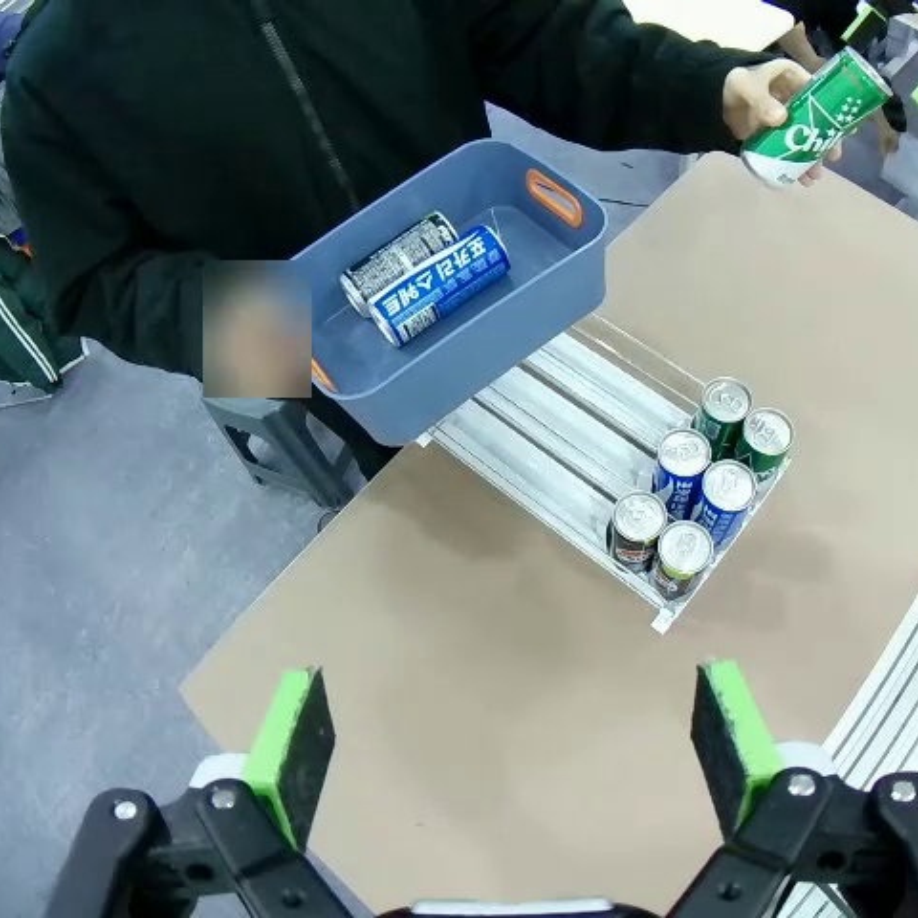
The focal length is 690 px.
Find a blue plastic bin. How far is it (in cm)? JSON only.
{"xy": [398, 391], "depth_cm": 52.8}
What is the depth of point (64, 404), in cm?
208.0
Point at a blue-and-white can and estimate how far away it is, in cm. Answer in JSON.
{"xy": [475, 262], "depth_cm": 60.4}
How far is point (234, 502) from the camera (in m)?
1.85
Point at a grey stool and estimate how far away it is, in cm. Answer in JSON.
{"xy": [305, 469], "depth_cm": 163.0}
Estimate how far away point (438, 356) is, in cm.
53.0
